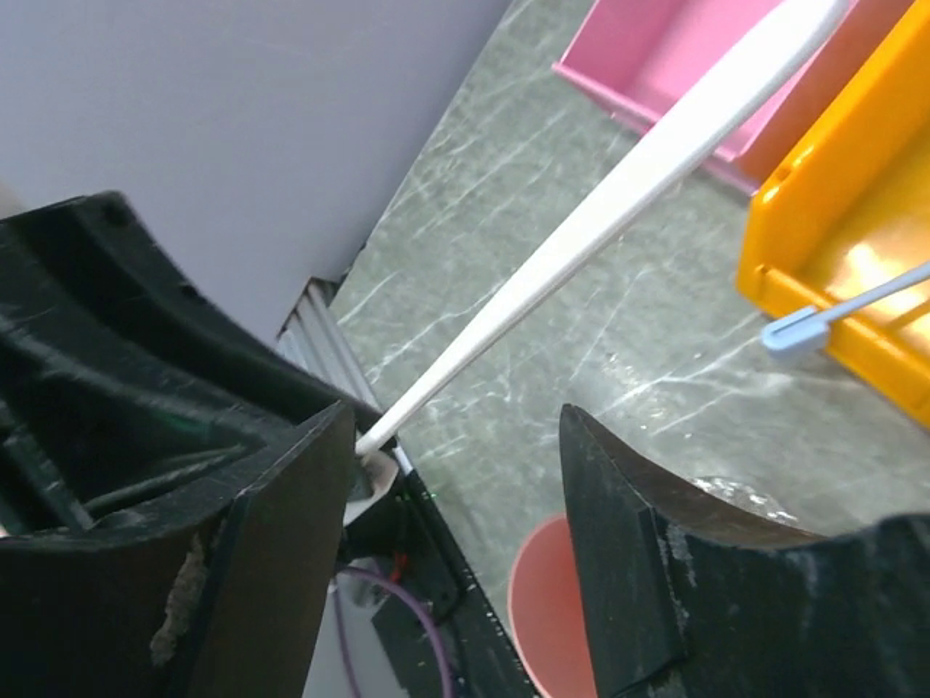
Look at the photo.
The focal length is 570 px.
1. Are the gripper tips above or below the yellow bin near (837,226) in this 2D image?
Below
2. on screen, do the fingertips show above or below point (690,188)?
Below
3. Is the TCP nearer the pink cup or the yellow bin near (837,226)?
The pink cup
